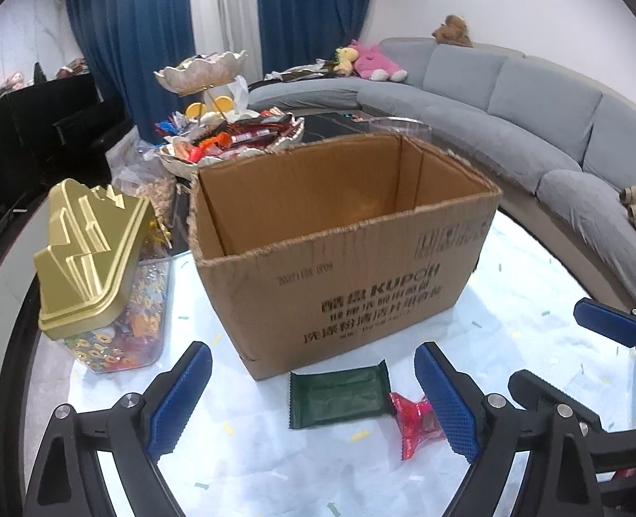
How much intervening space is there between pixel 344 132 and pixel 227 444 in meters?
0.822

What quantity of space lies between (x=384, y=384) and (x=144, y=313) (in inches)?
9.80

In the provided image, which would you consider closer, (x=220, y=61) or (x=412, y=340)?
(x=412, y=340)

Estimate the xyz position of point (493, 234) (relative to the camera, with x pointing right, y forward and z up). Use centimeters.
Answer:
(28.5, 37.6, 4.1)

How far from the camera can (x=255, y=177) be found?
10.10 inches

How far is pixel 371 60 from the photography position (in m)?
1.876

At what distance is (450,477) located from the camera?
0.151 m

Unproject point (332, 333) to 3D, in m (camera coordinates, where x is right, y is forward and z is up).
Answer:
(0.012, 0.214, -0.060)

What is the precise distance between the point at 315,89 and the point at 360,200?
5.534 feet

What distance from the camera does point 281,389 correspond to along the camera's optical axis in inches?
8.90

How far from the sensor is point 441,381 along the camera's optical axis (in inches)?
3.29

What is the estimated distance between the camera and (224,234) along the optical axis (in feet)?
0.927

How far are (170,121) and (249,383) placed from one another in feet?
2.884

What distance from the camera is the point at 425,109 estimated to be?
1137mm

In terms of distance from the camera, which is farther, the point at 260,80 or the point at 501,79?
the point at 260,80

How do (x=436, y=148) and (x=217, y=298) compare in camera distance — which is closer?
(x=217, y=298)

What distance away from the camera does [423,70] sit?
1.677 m

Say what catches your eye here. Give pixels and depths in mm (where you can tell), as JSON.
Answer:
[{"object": "grey sofa", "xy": [538, 115]}, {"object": "pink wrapped candy", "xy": [416, 416], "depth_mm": 173}, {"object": "dark green snack packet", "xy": [339, 396], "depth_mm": 212}, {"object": "open cardboard box", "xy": [339, 279], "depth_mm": 172}, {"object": "gold lid", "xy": [99, 279], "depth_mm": 185}]
